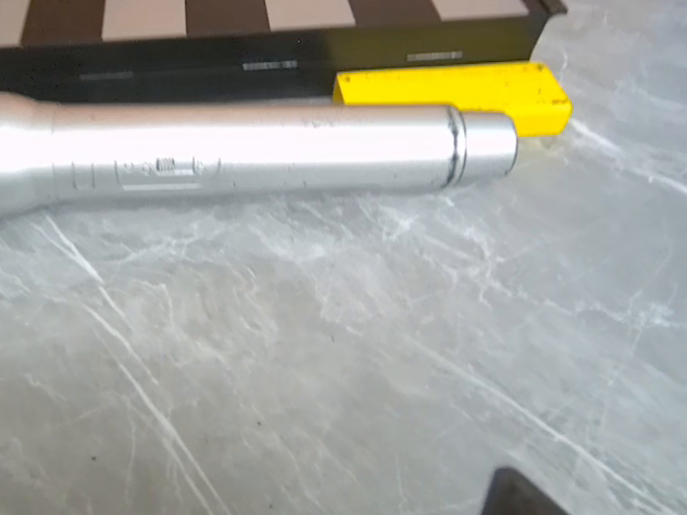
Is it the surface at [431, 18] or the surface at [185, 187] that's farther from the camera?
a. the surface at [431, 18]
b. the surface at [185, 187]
a. the surface at [431, 18]
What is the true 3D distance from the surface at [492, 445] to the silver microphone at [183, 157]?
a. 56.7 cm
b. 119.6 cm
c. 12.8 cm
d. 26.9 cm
c. 12.8 cm
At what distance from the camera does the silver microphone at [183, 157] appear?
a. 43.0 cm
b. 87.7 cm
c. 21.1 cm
c. 21.1 cm
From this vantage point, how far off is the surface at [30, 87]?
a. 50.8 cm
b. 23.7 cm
b. 23.7 cm
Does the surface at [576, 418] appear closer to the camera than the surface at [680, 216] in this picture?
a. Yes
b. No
a. Yes
